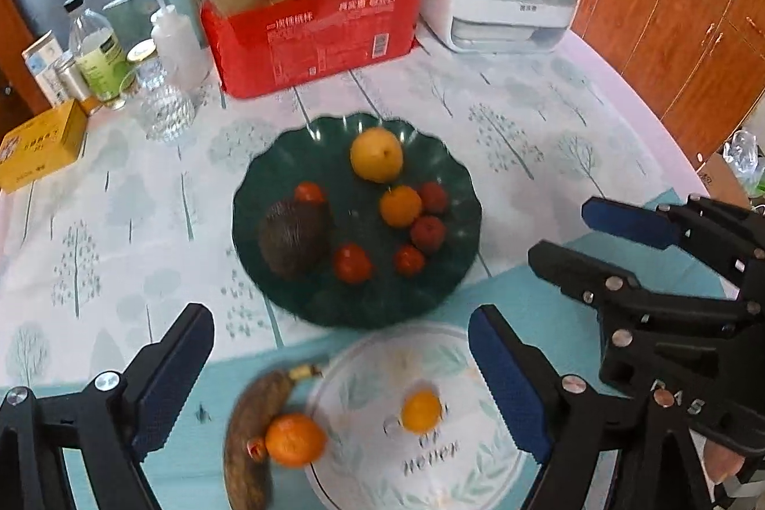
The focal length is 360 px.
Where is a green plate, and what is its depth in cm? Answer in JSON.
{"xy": [447, 279], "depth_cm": 30.5}
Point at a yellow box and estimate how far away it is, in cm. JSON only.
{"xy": [40, 145], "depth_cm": 38.6}
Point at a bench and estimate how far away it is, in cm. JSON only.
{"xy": [107, 227], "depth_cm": 36.8}
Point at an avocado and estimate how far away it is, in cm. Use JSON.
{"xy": [294, 239], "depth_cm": 29.5}
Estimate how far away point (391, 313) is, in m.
0.29
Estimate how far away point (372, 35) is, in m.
0.43
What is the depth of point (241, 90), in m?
0.44
